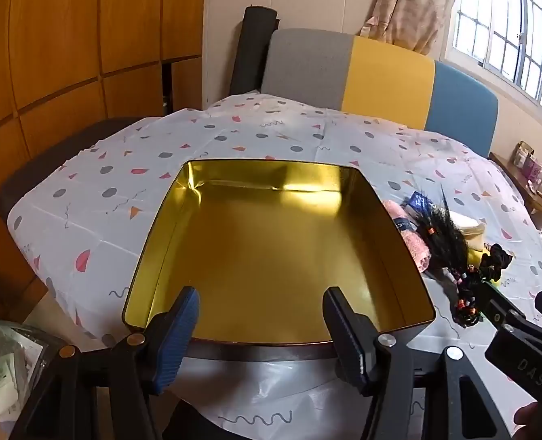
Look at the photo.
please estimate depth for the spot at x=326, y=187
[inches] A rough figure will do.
Maybe 16 inches.
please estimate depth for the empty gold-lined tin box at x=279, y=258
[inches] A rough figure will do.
Maybe 12 inches.
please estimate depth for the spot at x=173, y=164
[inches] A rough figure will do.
Maybe 18 inches.
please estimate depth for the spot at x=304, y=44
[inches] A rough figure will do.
Maybe 36 inches.
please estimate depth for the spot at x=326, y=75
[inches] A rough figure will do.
Maybe 36 inches.
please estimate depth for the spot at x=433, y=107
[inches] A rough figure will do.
Maybe 32 inches.
